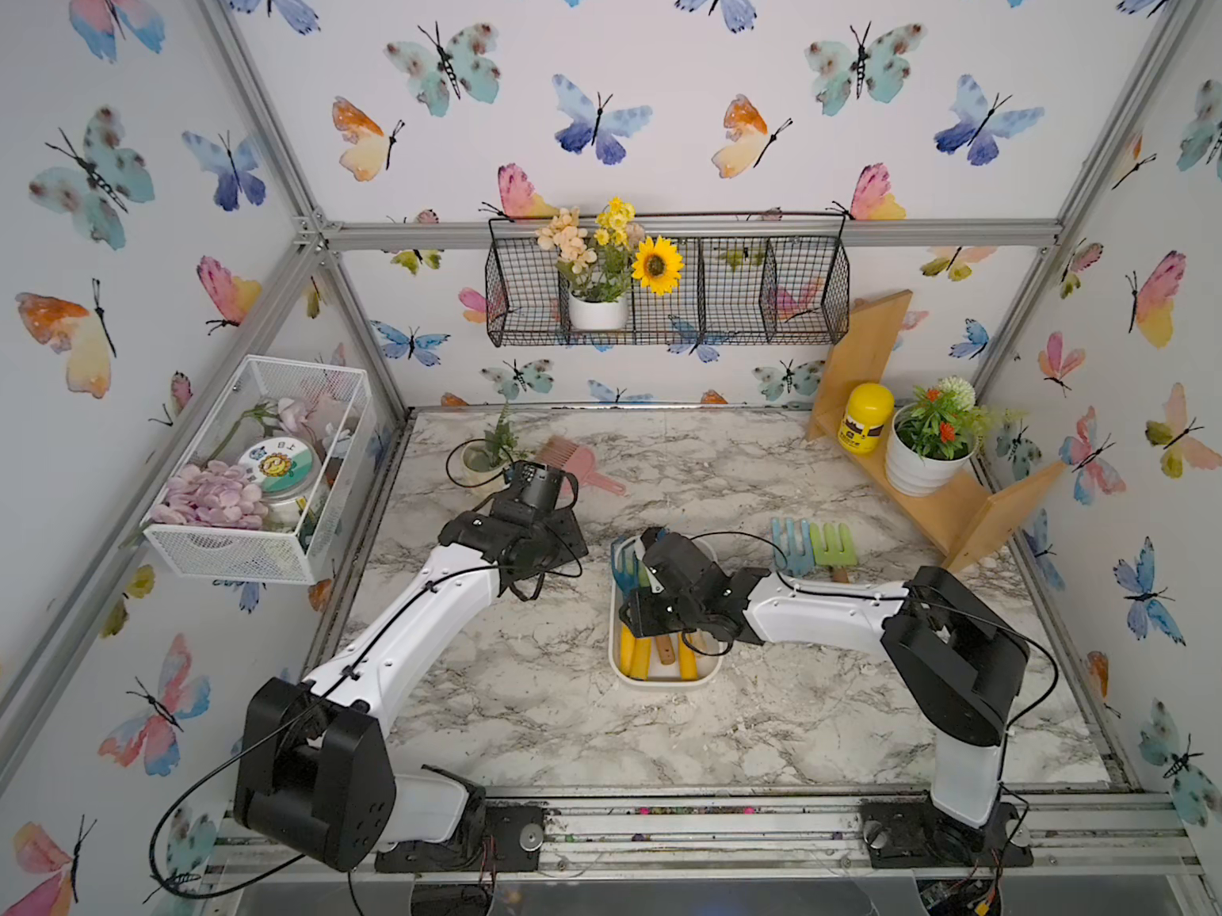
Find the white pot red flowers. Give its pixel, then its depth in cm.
(933, 434), 88.5 cm
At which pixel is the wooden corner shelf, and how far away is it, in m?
(956, 524), 0.956 m
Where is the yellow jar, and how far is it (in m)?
(870, 404), 0.995 m
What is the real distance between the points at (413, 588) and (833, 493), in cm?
80.1
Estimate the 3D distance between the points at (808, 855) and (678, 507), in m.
0.555
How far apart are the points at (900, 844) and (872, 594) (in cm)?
41.2
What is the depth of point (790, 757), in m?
0.819
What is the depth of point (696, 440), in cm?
118.8
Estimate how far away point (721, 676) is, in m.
0.888
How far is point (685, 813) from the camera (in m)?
0.784
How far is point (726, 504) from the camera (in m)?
1.088
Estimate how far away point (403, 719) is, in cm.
84.7
